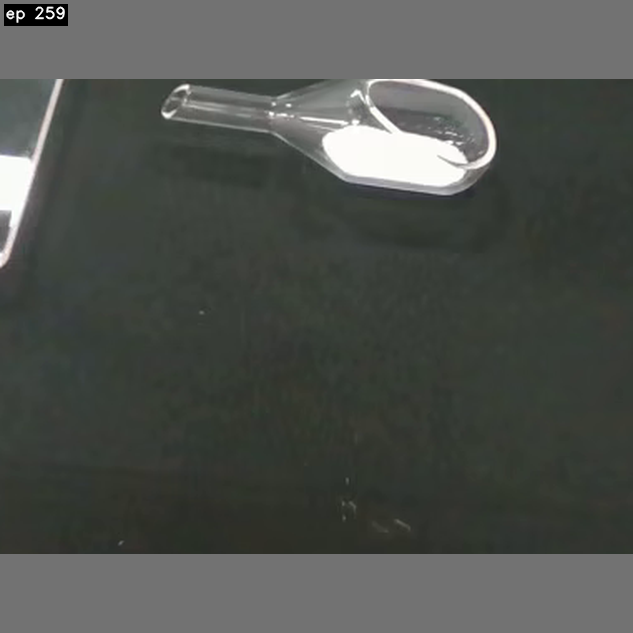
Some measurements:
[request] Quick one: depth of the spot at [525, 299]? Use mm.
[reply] Its depth is about 313 millimeters.
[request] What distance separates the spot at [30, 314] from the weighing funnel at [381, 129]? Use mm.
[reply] About 120 millimeters apart.
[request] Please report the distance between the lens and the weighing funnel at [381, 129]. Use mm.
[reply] Estimated at 320 millimeters.
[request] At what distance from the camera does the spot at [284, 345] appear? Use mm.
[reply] The spot at [284, 345] sits about 298 millimeters away.
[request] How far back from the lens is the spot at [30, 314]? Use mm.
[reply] It's 297 millimeters away.
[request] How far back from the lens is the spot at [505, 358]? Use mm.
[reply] Approximately 301 millimeters.
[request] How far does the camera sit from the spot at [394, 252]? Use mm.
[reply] Depth: 318 millimeters.
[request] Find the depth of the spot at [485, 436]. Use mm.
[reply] Estimated at 287 millimeters.
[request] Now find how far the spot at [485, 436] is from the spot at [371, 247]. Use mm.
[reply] I get 72 millimeters.
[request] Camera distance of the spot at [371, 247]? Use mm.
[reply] It's about 319 millimeters away.
